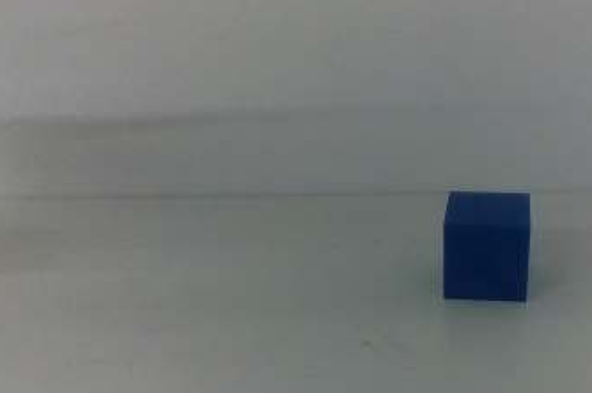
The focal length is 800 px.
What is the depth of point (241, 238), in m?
0.582
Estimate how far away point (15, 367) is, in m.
0.436
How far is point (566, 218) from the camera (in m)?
0.599
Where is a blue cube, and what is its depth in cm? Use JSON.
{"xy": [488, 243], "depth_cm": 46.6}
